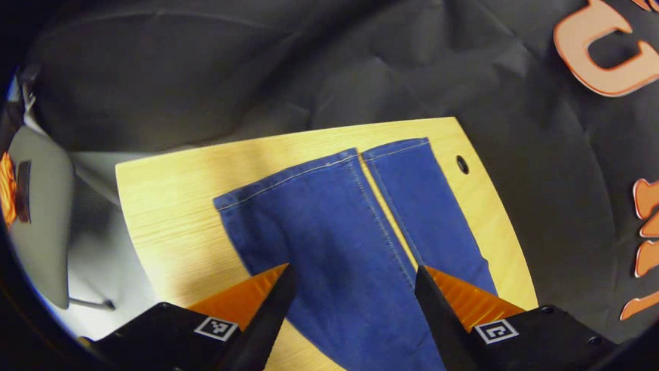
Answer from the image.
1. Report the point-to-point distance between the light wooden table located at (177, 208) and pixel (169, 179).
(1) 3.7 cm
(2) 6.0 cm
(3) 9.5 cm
(1) 3.7 cm
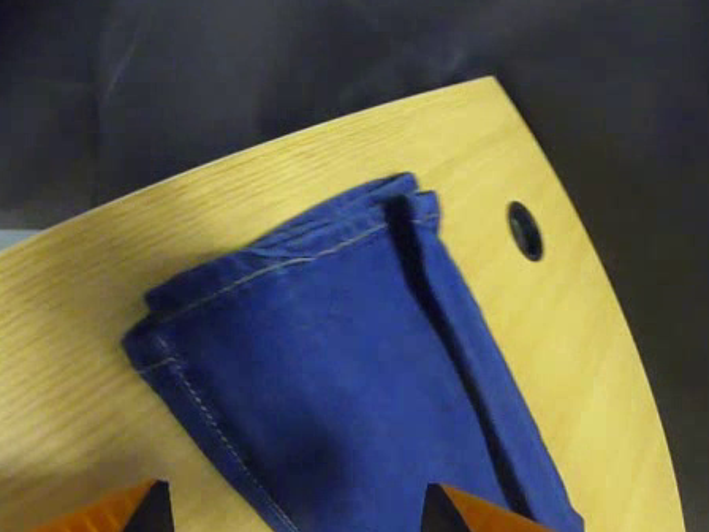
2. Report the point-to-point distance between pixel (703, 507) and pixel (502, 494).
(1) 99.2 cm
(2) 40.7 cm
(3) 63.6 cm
(3) 63.6 cm
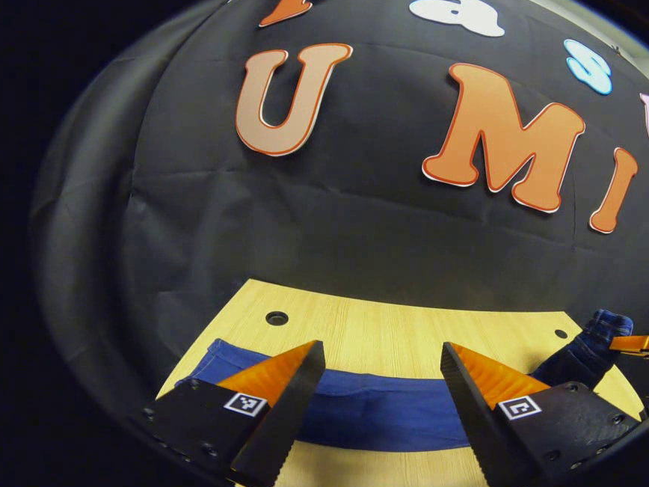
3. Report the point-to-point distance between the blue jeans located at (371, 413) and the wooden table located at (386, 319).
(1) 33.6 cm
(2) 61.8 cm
(1) 33.6 cm
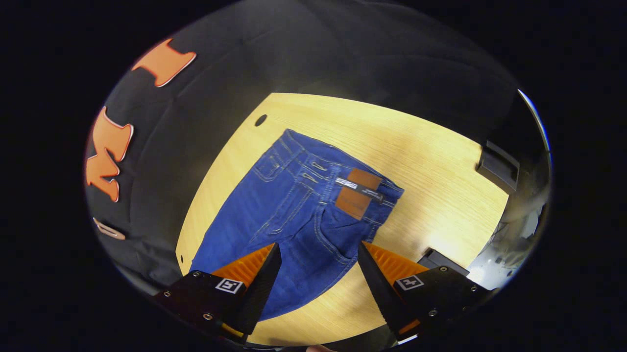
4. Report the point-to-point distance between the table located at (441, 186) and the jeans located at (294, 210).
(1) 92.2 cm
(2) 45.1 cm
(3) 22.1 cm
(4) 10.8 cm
(3) 22.1 cm
